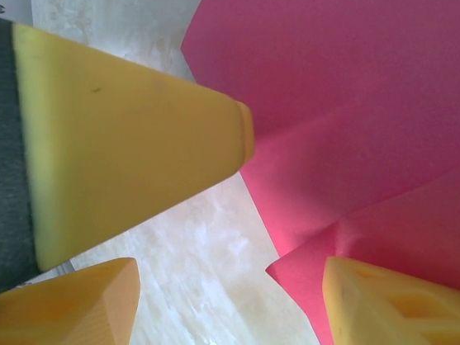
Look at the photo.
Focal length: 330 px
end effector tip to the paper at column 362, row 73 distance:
6.7 centimetres
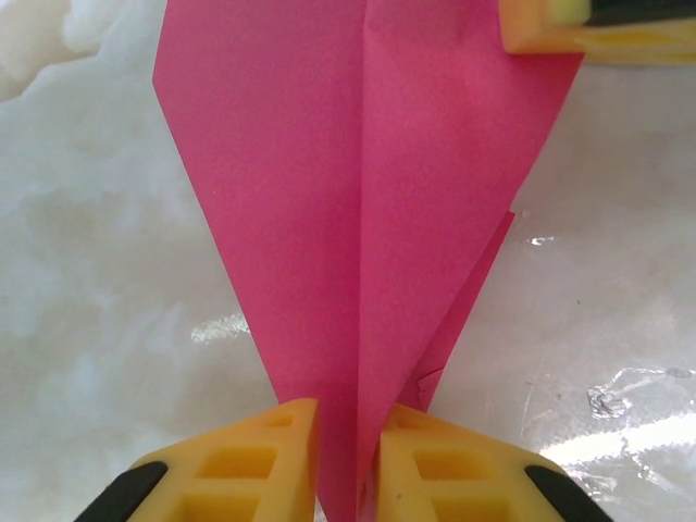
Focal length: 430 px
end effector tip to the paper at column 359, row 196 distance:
5.1 centimetres
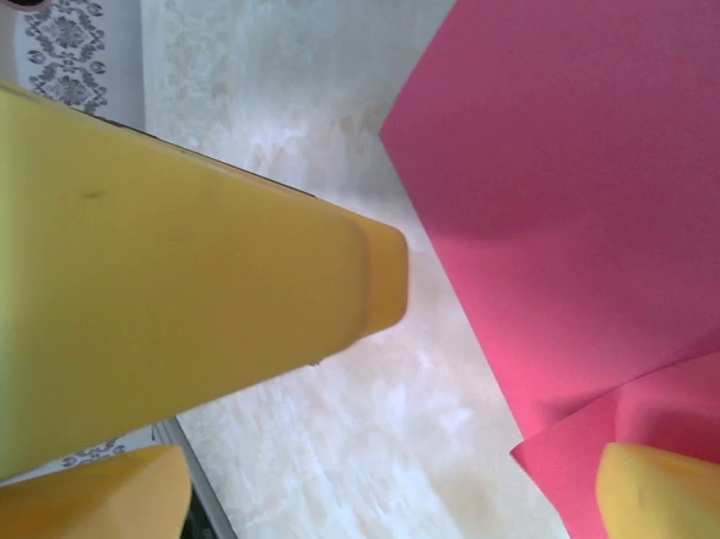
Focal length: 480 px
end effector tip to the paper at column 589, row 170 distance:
7.3 centimetres
